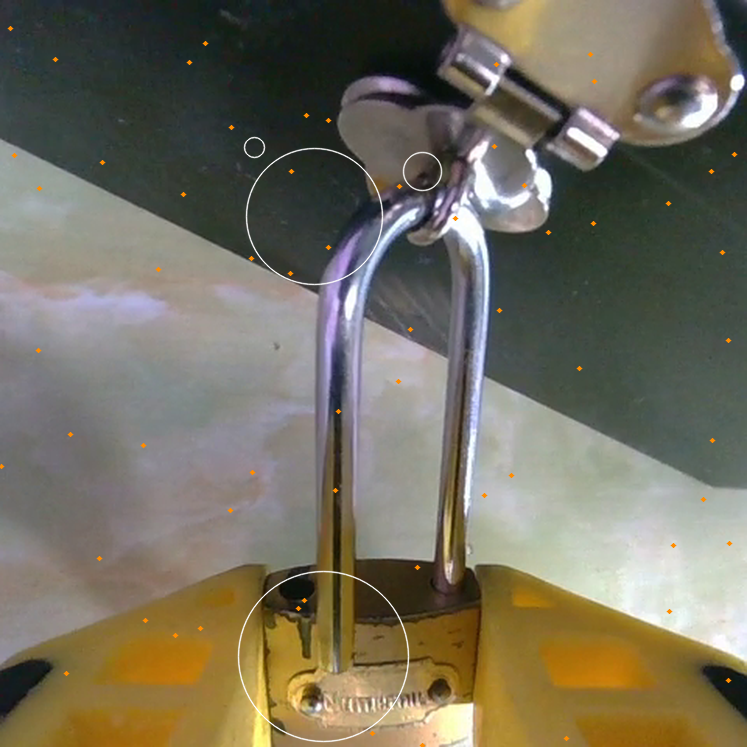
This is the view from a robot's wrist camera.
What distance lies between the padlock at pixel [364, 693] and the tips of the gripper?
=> 0.9 in
